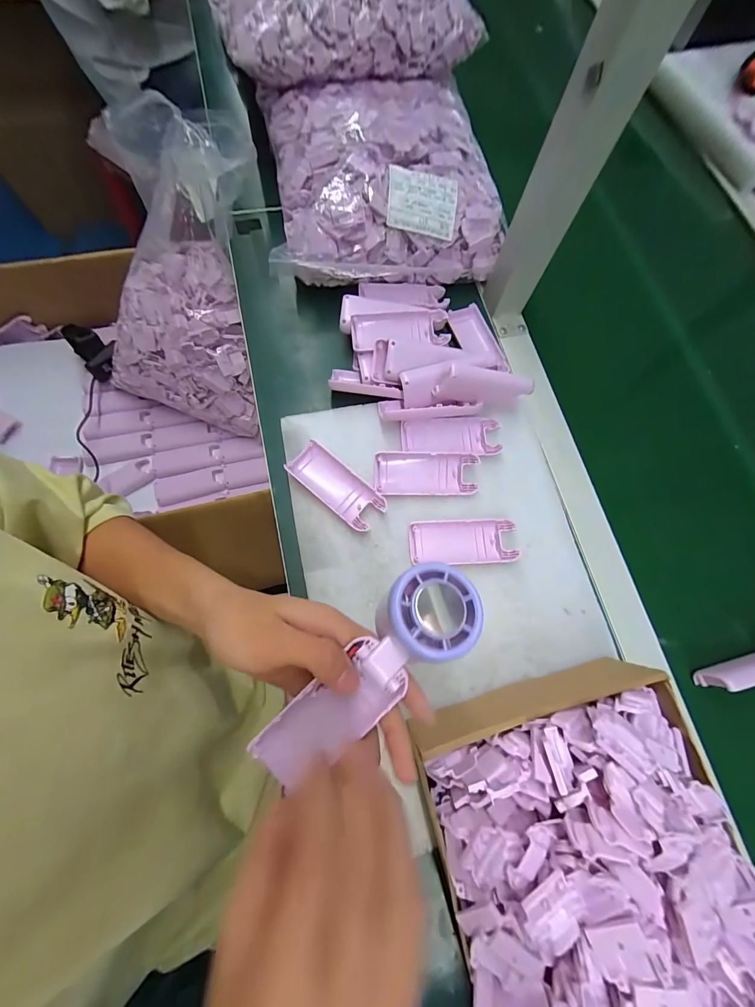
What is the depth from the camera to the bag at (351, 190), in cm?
45.3
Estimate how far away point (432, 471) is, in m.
0.369
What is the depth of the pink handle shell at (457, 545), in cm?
36.8
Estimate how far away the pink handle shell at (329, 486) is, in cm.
37.6
